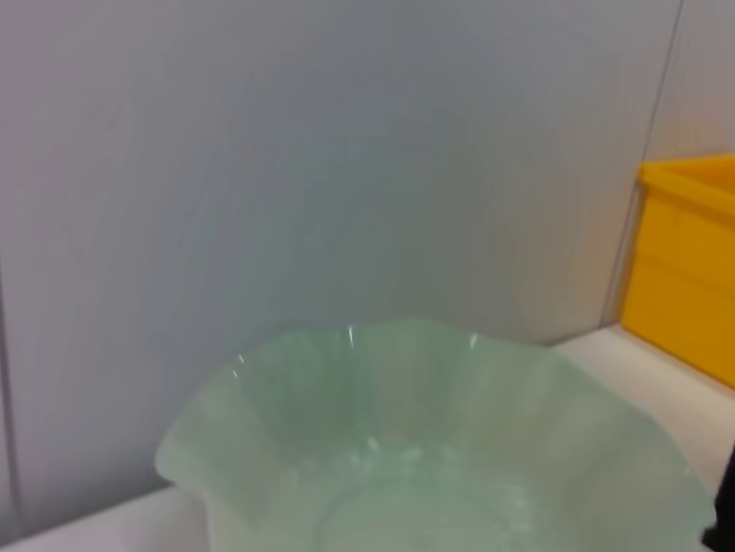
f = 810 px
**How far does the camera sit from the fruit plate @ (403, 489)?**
About 15.3 in

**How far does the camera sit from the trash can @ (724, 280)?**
About 19.7 in

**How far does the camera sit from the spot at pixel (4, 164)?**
About 11.7 in

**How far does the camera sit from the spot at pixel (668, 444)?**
About 13.6 in

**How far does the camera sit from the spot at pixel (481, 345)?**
About 16.6 in

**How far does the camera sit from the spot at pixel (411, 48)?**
About 15.0 in

